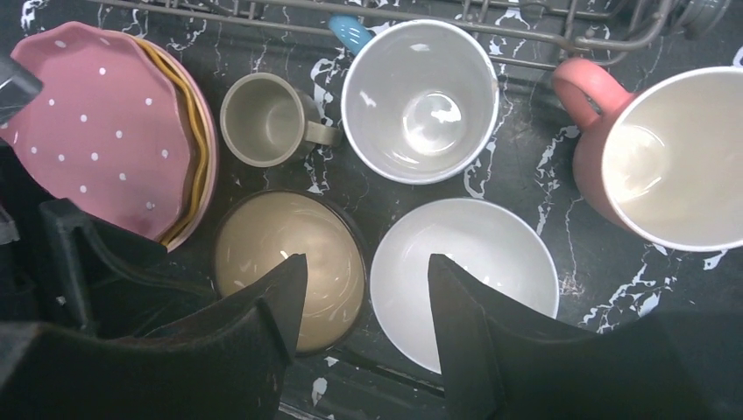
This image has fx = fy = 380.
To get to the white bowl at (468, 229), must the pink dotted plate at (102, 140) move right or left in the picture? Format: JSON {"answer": "right"}
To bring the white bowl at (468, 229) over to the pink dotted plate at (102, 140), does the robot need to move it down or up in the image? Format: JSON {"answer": "up"}
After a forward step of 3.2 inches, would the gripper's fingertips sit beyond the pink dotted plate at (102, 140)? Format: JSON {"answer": false}
